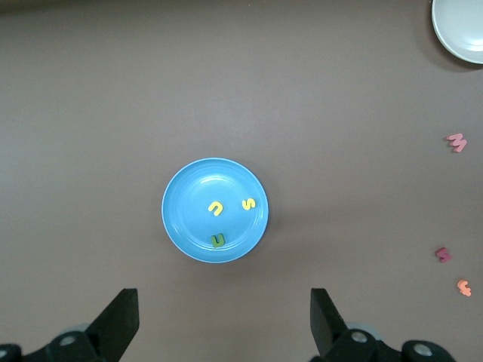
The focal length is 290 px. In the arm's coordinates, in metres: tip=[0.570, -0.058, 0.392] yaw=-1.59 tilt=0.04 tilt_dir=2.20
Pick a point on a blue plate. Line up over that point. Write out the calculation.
Blue plate: pixel (189, 219)
Spot straight below the gripper: (244, 194)
Error right in the image ≈ -0.107 m
Error up in the image ≈ -0.045 m
Image right, in the arm's axes = (cos(yaw), sin(yaw)) = (cos(-1.59), sin(-1.59)) = (-0.019, -1.000)
Image up, in the arm's axes = (-sin(yaw), cos(yaw)) = (1.000, -0.019)
Move = error right × image right + error up × image up = -0.107 × (-0.019, -1.000) + (-0.045) × (1.000, -0.019) = (-0.043, 0.108) m
New position = tip + move = (0.570, -0.058) + (-0.043, 0.108) = (0.527, 0.050) m
Length of the move = √((-0.043)² + 0.108²) = 0.116 m
Lined up before the move (within 0.02 m)? 0.116 ≥ 0.02, so no
